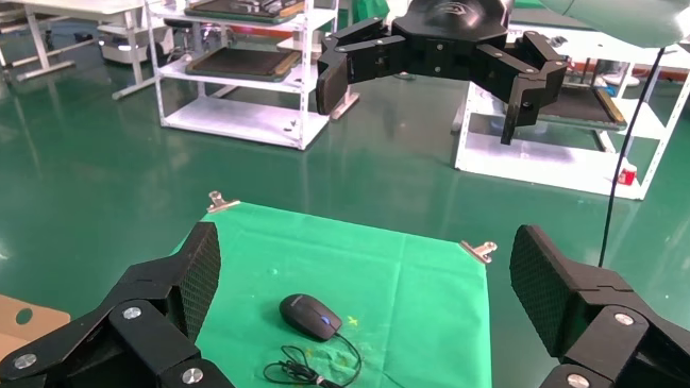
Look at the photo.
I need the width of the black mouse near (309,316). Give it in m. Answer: About 0.056 m, judging by the image.
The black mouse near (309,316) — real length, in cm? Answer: Around 9.7 cm long.
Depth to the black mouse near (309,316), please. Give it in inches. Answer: It's roughly 27.5 in from the lens.
